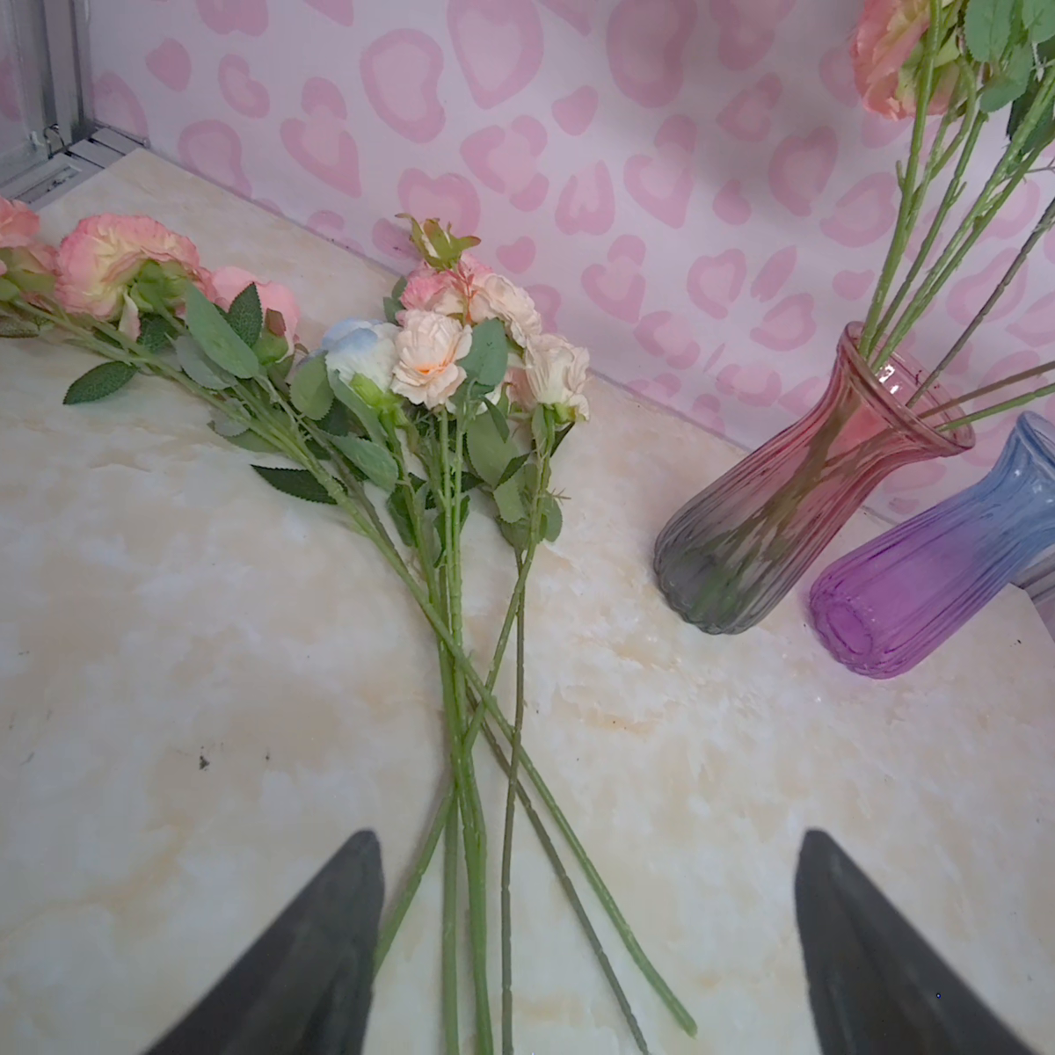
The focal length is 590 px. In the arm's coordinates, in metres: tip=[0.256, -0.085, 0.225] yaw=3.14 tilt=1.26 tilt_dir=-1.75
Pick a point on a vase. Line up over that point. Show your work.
Vase: at (750, 533)
Spot straight below the gripper: (316, 1022)
Gap right in the picture ≈ 0.202 m
Gap up in the picture ≈ 0.249 m
Picture right, in the arm's axes = (cos(yaw), sin(yaw)) = (cos(3.14), sin(3.14)) = (-1.000, 0.002)
Picture up, in the arm's axes = (-sin(yaw), cos(yaw)) = (-0.002, -1.000)
Move = gap right · picture right + gap up · picture up = 0.202 · (-1.000, 0.002) + 0.249 · (-0.002, -1.000) = (-0.202, -0.249) m
New position = tip + move = (0.256, -0.085) + (-0.202, -0.249) = (0.054, -0.334) m
Distance to move = √((-0.202)² + (-0.249)²) = 0.321 m
Lined up to begin with (within 0.02 m)? 0.321 ≥ 0.02, so no
